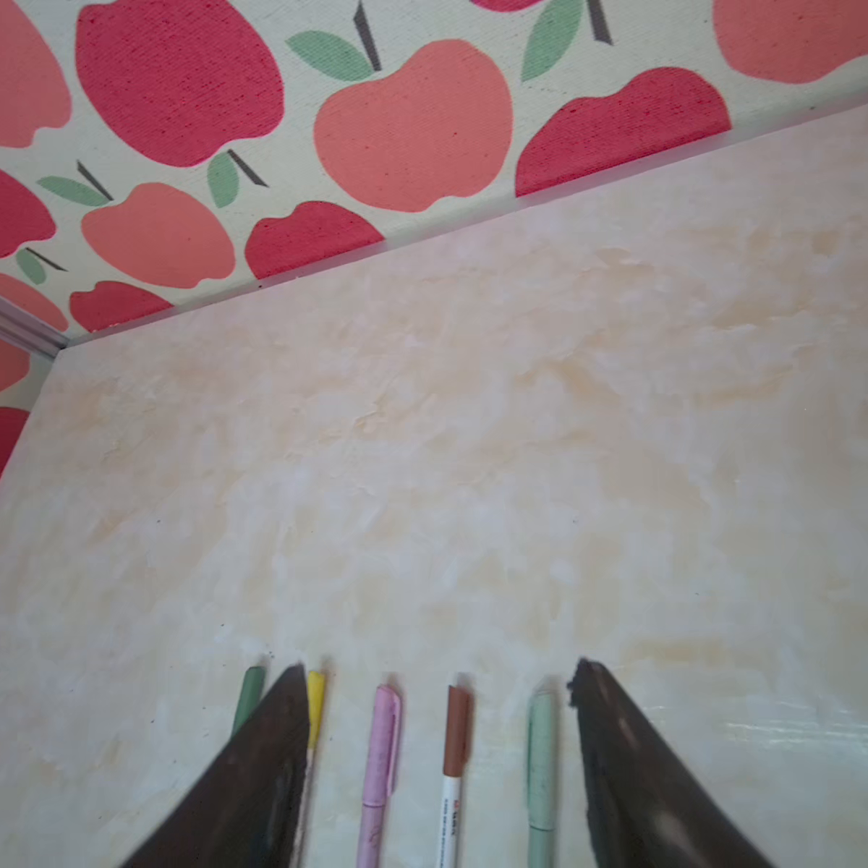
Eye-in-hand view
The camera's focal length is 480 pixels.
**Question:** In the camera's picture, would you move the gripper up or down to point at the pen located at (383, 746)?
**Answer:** Down.

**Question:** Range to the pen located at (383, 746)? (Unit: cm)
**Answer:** About 29.4 centimeters.

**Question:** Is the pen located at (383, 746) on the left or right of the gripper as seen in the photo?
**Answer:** Left.

